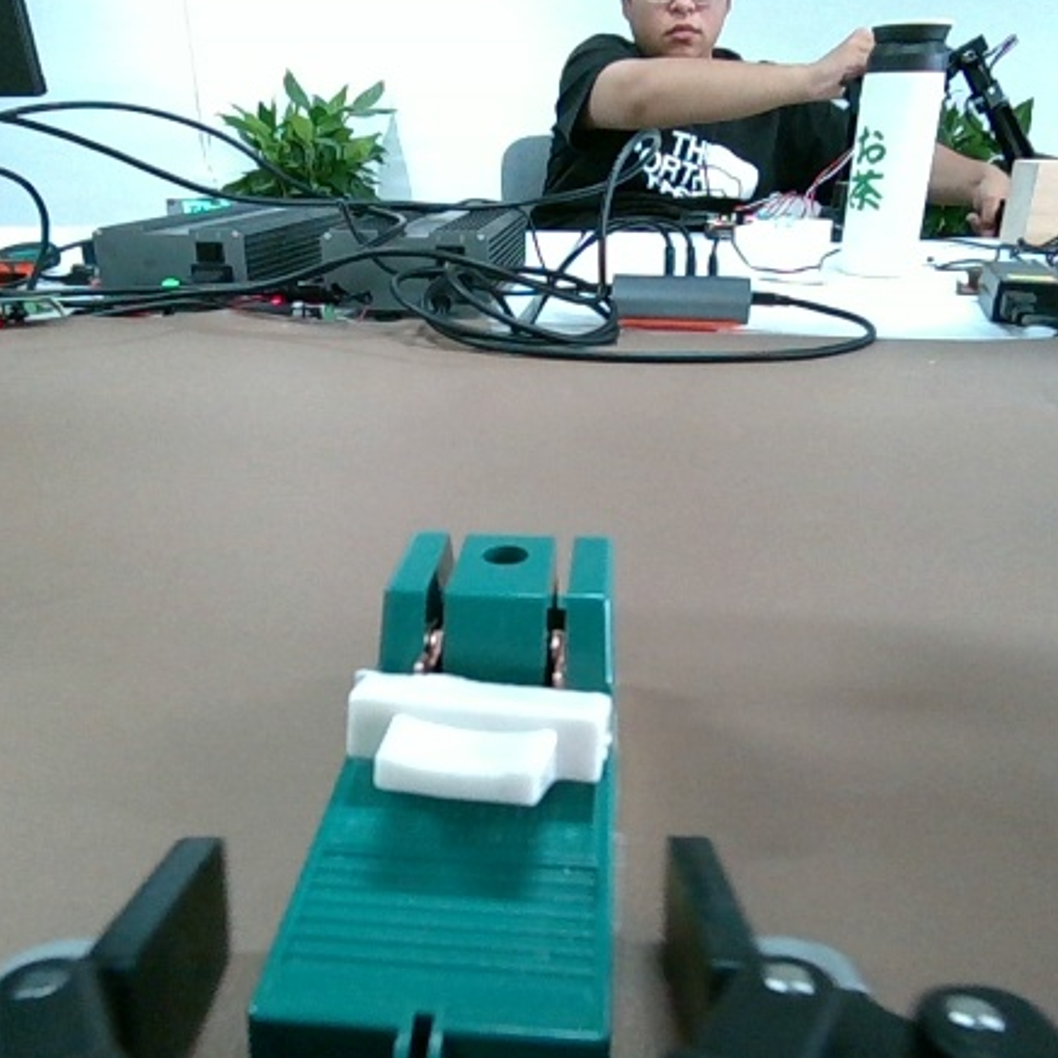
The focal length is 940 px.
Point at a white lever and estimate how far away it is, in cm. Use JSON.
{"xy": [480, 737], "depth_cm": 13.9}
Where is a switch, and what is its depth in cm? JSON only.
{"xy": [461, 875], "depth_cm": 13.1}
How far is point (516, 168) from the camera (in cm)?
203.3
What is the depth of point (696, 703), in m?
0.224
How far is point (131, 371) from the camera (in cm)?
51.4
